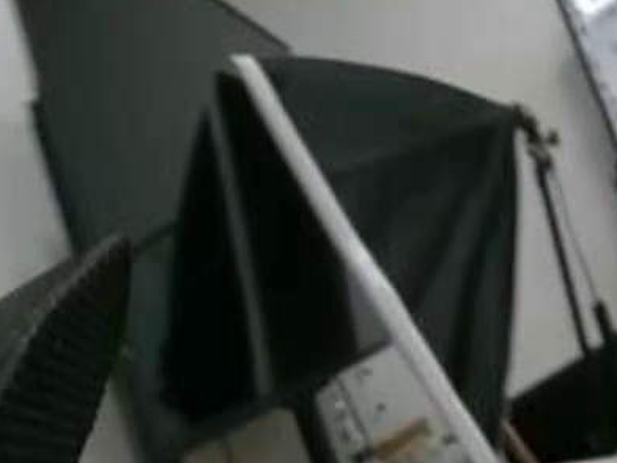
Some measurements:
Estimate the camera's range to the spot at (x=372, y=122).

approx. 134 cm

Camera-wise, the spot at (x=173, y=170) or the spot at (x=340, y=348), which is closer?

the spot at (x=173, y=170)

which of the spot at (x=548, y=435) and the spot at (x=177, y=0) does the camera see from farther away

the spot at (x=548, y=435)

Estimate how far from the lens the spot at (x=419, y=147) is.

approx. 134 cm

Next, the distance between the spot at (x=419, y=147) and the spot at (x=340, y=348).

approx. 30 cm

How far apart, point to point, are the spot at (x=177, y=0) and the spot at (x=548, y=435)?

approx. 195 cm

